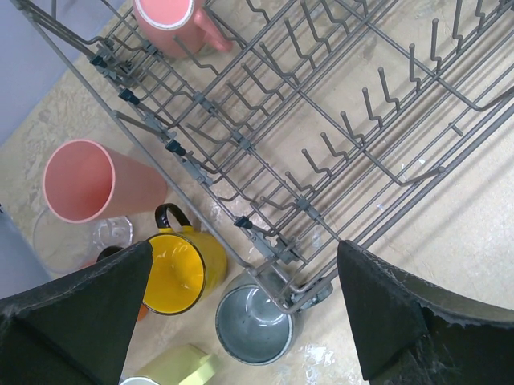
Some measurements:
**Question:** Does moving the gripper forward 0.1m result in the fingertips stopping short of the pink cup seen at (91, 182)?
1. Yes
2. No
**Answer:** 1

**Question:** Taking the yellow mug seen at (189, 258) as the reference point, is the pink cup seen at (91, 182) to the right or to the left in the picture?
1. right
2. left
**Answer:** 2

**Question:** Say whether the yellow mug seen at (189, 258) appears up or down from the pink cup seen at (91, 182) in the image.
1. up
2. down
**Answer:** 2

